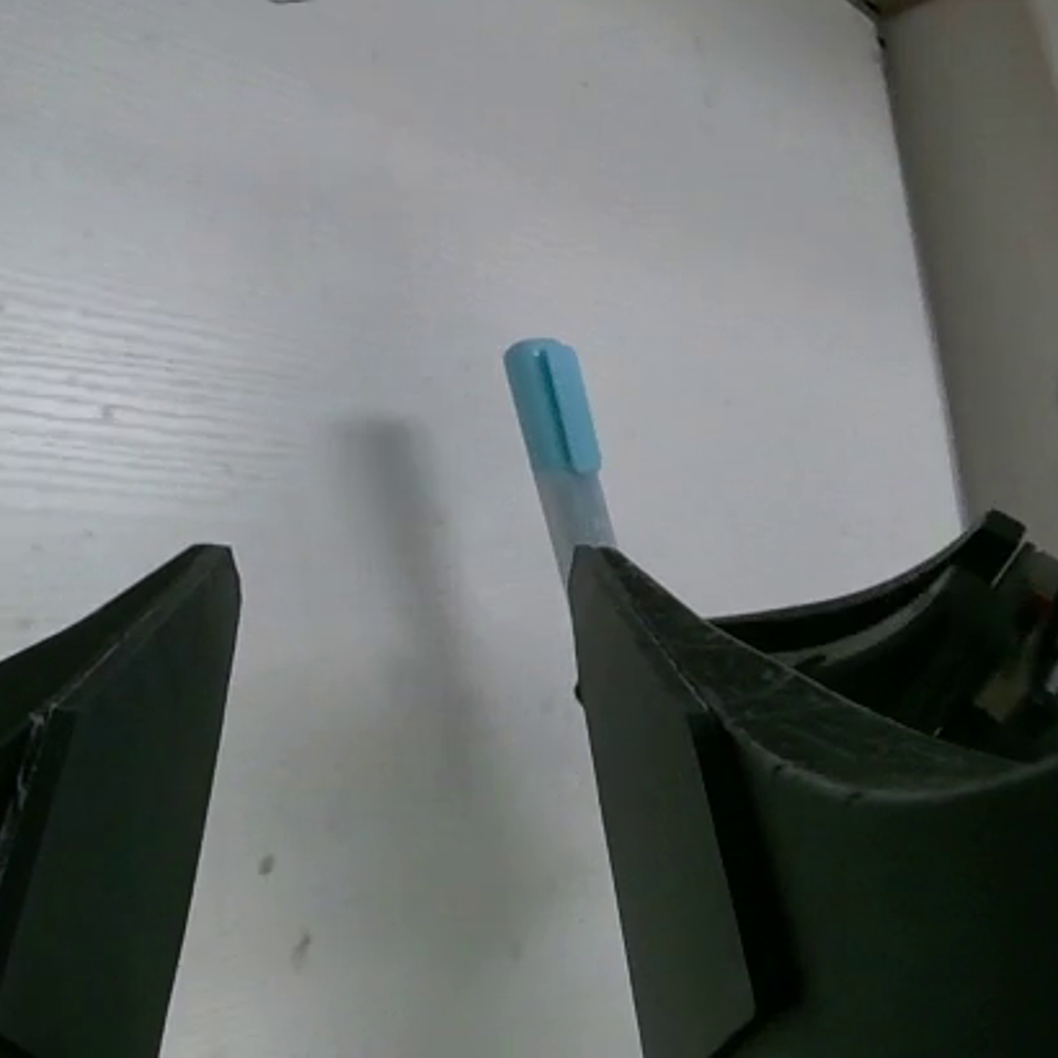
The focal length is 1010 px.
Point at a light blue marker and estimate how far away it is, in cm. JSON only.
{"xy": [545, 375], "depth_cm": 31.5}
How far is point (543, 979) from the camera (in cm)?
35.1
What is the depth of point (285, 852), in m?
0.29
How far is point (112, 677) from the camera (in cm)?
9.7
